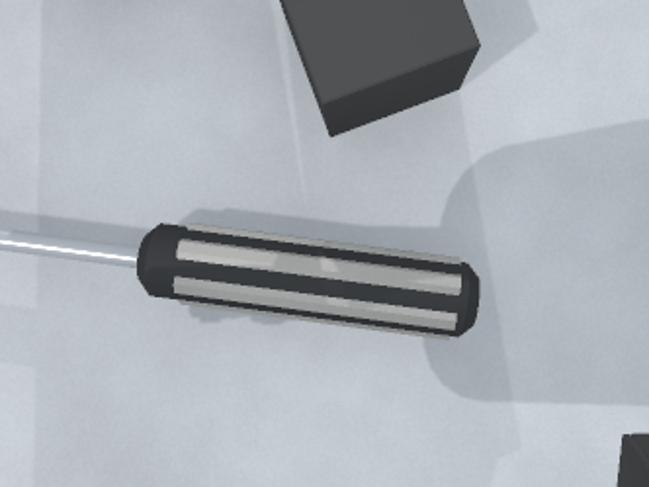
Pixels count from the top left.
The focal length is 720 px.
Straight-line distance, the cube at (374,14) to the screwdriver at (243,270): 2.5 inches.
Relative to the camera, the screwdriver at (243,270) sits at a depth of 6.5 inches.
The distance from the camera to the cube at (374,14) is 5.9 inches.
